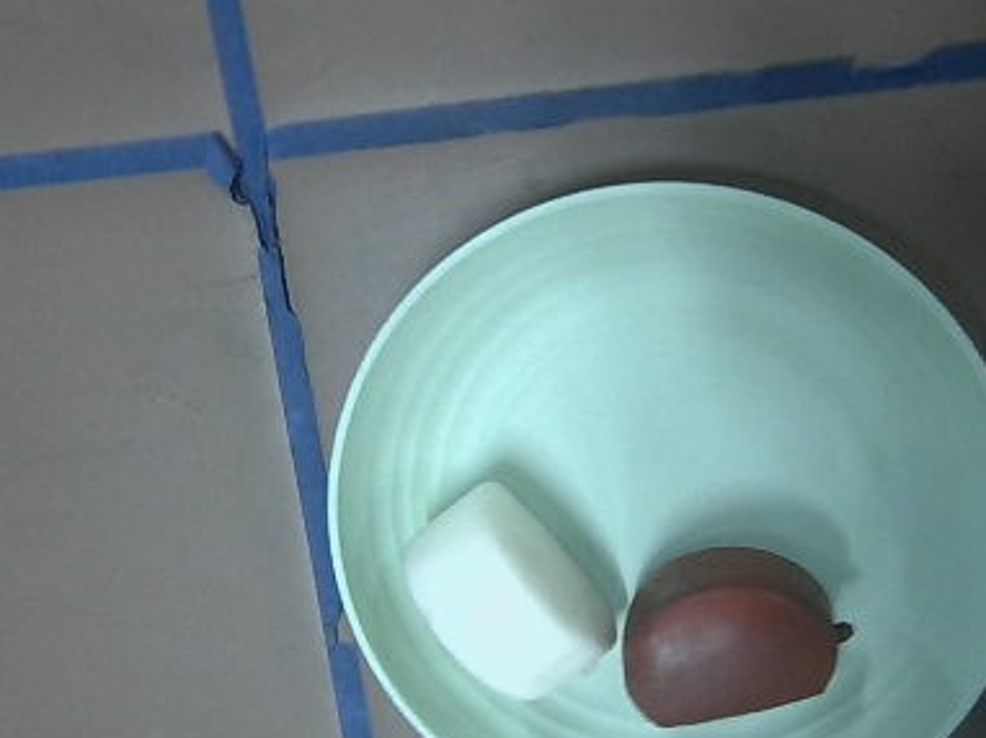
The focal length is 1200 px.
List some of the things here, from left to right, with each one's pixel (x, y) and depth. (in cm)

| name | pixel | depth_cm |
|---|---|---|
| white block | [489, 579] | 35.2 |
| dark red toy fruit | [716, 633] | 33.2 |

